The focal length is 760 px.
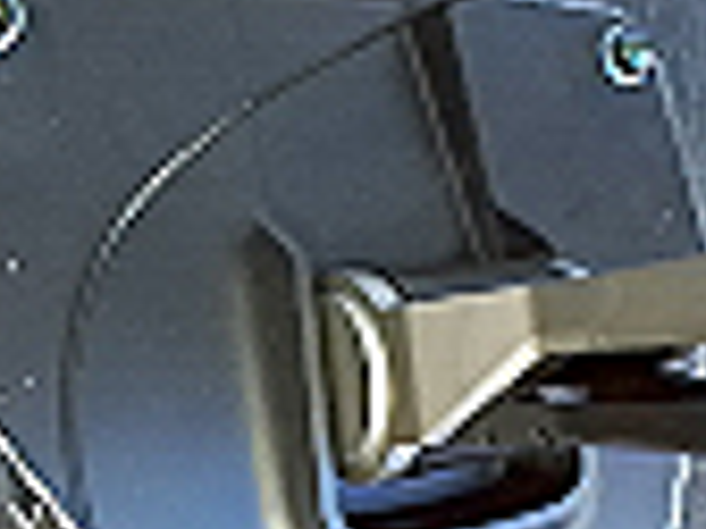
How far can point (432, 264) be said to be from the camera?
22.97 inches

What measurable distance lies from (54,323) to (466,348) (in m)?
0.226

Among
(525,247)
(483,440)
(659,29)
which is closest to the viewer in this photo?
(483,440)

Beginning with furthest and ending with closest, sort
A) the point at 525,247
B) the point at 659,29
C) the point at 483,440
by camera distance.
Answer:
the point at 659,29 > the point at 525,247 > the point at 483,440

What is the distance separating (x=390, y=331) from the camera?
15.91 inches

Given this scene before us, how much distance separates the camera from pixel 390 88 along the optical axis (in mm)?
630

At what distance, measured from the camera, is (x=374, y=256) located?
559 millimetres

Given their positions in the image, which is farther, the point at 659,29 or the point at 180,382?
the point at 659,29

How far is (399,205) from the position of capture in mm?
588

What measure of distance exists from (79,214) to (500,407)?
0.261 meters

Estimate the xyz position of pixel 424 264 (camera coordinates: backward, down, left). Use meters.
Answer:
(-0.578, 0.001, -0.052)

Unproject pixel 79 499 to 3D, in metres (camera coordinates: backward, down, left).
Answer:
(-0.387, 0.128, 0.148)

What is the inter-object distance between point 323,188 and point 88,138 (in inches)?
7.01

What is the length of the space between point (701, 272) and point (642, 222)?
0.412 metres

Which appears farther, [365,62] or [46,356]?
[365,62]

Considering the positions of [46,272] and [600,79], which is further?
[600,79]

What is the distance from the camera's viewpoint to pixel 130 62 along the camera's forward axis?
0.481 m

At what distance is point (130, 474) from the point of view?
40.5 cm

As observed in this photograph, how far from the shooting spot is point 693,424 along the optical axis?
311 mm

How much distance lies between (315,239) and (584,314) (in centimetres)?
25.0

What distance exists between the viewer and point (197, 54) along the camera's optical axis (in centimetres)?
50.9

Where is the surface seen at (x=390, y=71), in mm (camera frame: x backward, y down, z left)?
(-638, -157, -29)

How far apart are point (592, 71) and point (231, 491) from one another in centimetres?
48.6
